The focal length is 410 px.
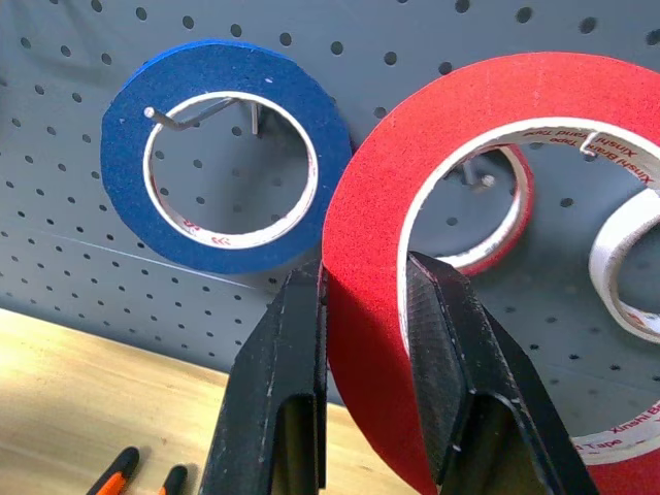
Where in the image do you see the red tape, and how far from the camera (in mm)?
[495, 238], 209 mm

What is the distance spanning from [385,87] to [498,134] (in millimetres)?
116

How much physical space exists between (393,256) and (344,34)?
0.461ft

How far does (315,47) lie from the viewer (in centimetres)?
19.6

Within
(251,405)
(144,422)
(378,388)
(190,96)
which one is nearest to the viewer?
(251,405)

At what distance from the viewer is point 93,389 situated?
0.316 m

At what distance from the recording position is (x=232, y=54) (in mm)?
162

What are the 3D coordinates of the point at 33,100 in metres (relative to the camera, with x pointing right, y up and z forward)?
(-0.181, 0.090, 0.250)

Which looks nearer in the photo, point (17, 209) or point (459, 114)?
point (459, 114)

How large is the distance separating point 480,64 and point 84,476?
1.075 ft

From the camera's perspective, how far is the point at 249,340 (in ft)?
0.237

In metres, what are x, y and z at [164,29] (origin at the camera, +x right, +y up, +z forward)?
(-0.083, 0.112, 0.209)

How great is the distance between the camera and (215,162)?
0.237m

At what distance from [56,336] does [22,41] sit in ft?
0.779

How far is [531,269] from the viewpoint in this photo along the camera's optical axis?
226mm

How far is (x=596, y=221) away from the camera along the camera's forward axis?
0.660ft

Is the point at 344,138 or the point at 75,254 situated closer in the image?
the point at 344,138

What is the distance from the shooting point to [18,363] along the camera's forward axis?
0.326 meters
